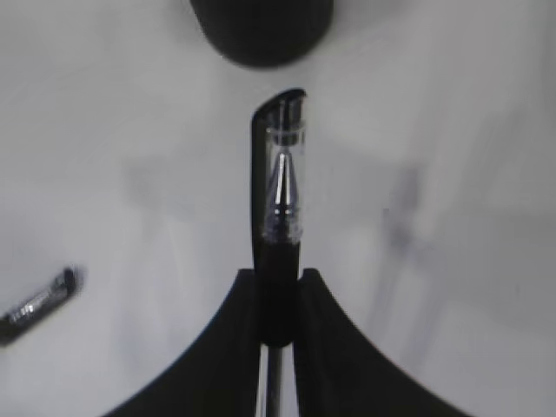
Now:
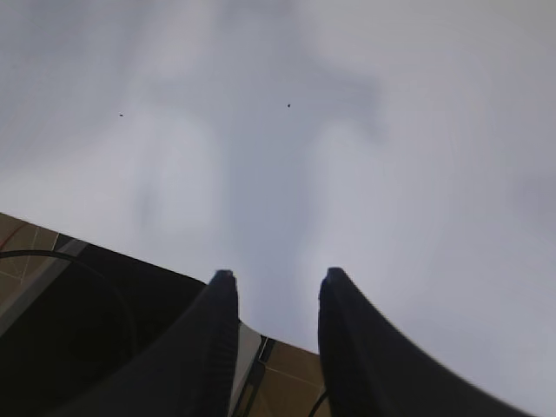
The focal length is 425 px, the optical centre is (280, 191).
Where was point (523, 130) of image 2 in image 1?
out of view
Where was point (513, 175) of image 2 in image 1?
out of view
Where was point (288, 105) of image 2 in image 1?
out of view
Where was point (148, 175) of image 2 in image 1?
out of view
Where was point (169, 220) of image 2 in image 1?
out of view
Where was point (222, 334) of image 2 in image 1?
on the gripper
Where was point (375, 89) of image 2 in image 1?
out of view
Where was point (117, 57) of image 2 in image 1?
out of view
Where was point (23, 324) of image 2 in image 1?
out of view
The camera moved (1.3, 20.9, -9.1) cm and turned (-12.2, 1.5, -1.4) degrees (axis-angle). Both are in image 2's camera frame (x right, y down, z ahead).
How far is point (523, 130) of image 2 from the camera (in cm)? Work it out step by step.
In image 1: out of view, so can't triangulate
Depth ≈ 31.7 cm
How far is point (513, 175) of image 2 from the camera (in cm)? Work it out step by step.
In image 1: out of view, so can't triangulate
Depth ≈ 31.9 cm
